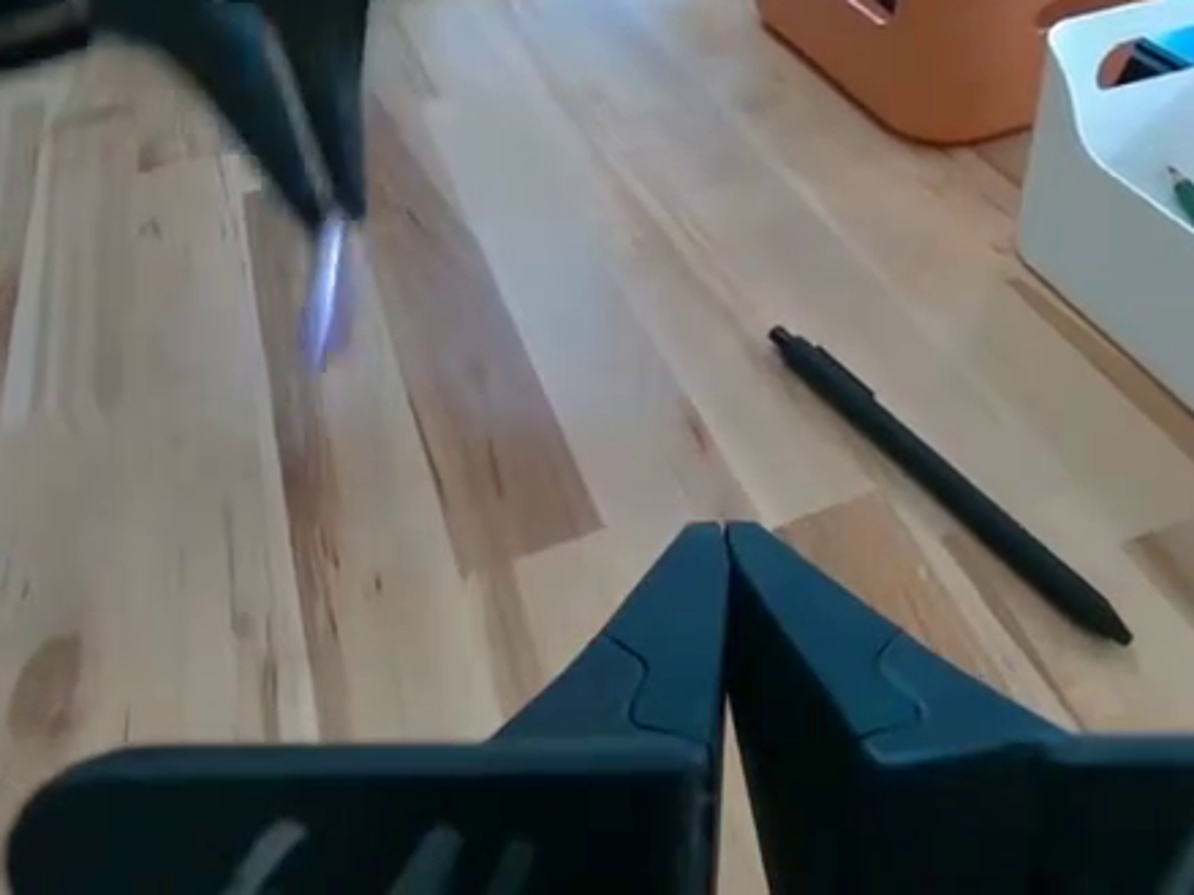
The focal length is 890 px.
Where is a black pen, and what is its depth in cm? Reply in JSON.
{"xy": [844, 393], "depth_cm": 28.6}
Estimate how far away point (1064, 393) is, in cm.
29.3
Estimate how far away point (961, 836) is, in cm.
4.4
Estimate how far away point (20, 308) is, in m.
0.331
